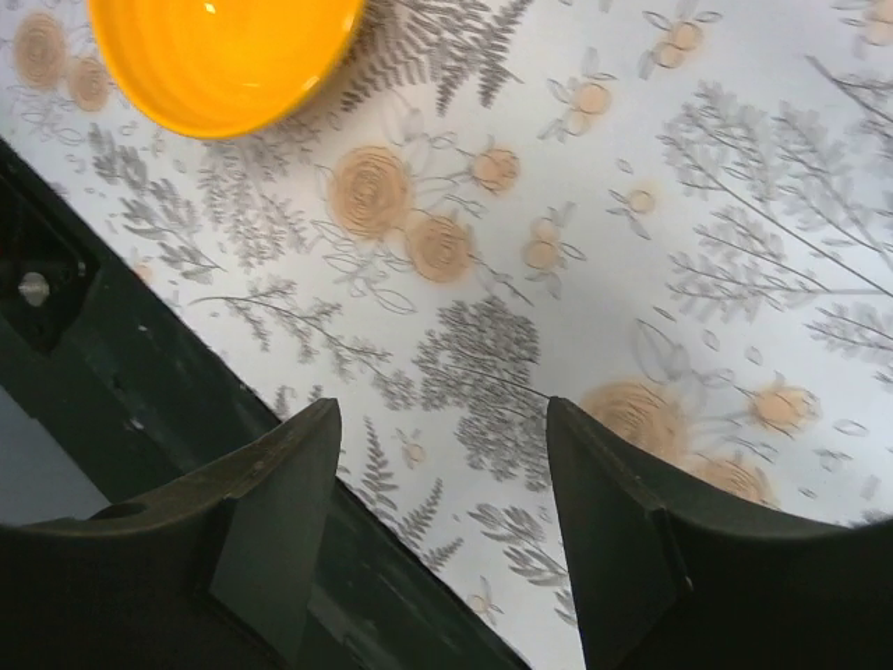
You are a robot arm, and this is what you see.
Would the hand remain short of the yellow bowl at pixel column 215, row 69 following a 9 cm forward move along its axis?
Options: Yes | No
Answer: Yes
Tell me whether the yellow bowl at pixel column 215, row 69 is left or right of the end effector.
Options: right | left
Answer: left
